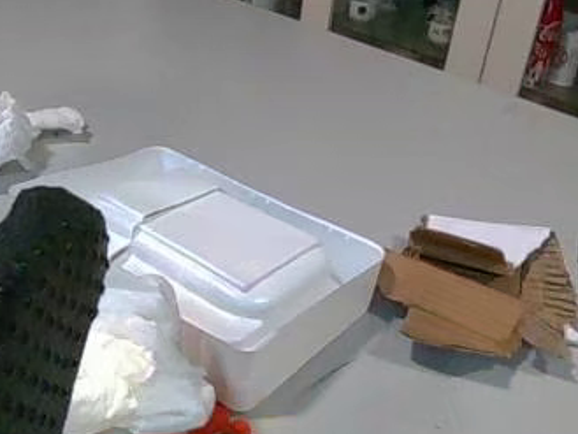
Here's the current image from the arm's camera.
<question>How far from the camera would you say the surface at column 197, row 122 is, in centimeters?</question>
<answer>about 49.4 cm</answer>
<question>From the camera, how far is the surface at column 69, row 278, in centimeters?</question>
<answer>about 8.4 cm</answer>
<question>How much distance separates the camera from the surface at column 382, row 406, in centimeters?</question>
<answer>about 28.4 cm</answer>
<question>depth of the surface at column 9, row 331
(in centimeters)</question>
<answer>about 6.9 cm</answer>
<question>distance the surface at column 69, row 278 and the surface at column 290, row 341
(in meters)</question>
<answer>about 0.203 m</answer>
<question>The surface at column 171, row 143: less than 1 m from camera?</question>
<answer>yes</answer>
